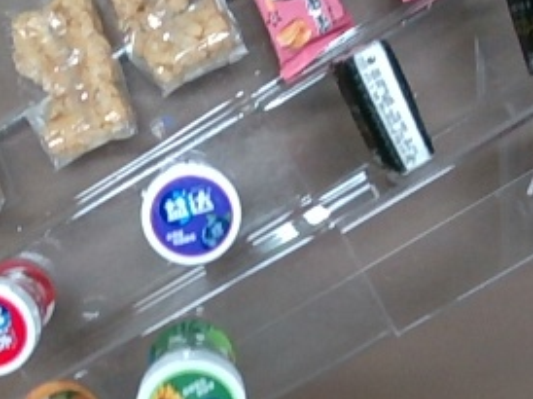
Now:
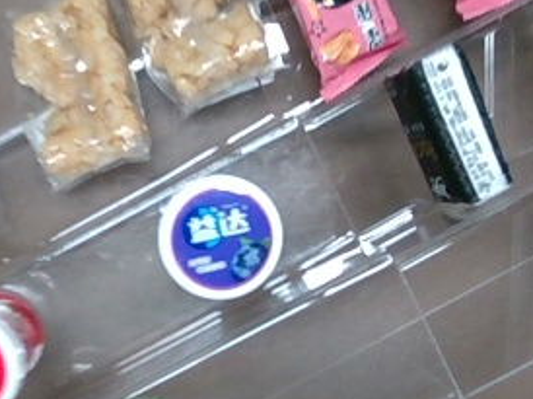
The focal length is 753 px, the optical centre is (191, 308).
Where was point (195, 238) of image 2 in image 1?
[170, 217]
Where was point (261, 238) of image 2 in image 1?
[224, 214]
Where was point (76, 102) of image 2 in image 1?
[70, 91]
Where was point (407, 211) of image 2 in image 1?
[360, 171]
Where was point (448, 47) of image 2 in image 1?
[376, 42]
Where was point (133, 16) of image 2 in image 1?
[115, 10]
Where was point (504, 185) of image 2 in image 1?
[427, 156]
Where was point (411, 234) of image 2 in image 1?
[361, 193]
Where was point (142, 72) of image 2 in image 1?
[126, 58]
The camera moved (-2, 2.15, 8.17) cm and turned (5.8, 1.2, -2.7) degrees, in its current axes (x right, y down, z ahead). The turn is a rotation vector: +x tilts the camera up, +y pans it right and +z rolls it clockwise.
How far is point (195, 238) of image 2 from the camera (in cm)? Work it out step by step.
In image 1: (170, 217)
Lens distortion: small
With the camera's turn undone = (170, 217) rotated by (-5.8, -1.2, 2.7) degrees = (157, 292)
Disparity in y = 292 - 238 = 54 px
Pixels from centre = 292 - 308 = -16 px
Depth = (focal length * move down - pixels from centre * move ahead) / disparity = (753 * 2.15 - (-16) * 8.17) / 54 = (1618.95 - (-130.72)) / 54 = 1749.67 / 54 = 32.4 cm
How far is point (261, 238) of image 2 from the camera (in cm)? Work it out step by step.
In image 1: (224, 214)
Lens distortion: small
With the camera's turn undone = (224, 214) rotated by (-5.8, -1.2, 2.7) degrees = (211, 292)
Disparity in y = 292 - 238 = 54 px
Pixels from centre = 292 - 308 = -16 px
Depth = (focal length * move down - pixels from centre * move ahead) / disparity = (753 * 2.15 - (-16) * 8.17) / 54 = (1618.95 - (-130.72)) / 54 = 1749.67 / 54 = 32.4 cm
